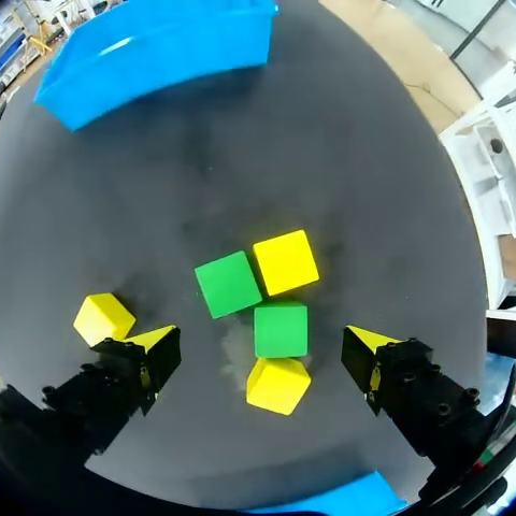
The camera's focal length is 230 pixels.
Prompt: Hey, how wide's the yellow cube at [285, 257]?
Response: approximately 2.9 cm

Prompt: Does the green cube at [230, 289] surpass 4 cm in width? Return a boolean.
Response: false

